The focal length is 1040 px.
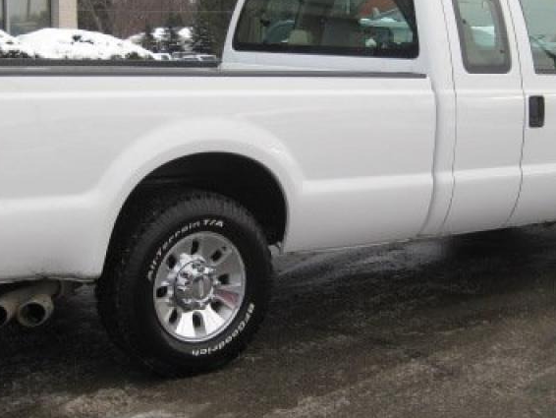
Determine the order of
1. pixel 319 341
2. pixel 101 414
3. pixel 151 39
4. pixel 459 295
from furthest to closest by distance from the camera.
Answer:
pixel 151 39
pixel 459 295
pixel 319 341
pixel 101 414

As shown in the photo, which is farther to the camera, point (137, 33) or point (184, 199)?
point (137, 33)

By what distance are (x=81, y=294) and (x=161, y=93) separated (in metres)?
2.34

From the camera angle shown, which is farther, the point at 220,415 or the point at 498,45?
the point at 498,45

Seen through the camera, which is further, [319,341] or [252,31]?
[252,31]

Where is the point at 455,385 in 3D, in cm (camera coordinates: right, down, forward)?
(82, 82, 490)

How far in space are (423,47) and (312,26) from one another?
1015 mm

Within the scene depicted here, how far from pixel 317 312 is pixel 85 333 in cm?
137

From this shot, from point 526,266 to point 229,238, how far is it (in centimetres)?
320

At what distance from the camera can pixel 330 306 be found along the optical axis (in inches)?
248

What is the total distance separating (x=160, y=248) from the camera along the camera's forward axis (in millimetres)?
4699

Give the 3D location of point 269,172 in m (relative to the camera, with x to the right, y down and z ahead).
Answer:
(-0.04, -0.18, 5.02)

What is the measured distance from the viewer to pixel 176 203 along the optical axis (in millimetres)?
4779

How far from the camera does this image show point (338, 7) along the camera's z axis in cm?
631

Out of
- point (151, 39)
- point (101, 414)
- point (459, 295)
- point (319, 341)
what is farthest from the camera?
point (151, 39)

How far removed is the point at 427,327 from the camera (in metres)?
5.87

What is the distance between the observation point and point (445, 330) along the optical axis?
5794 mm

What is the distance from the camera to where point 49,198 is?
432cm

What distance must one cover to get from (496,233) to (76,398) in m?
4.80

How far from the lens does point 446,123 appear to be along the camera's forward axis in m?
5.62

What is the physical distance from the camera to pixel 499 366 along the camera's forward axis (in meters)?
5.17

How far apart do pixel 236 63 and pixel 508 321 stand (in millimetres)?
2431

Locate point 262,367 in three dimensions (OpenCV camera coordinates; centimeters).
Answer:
(-8, 77, 514)
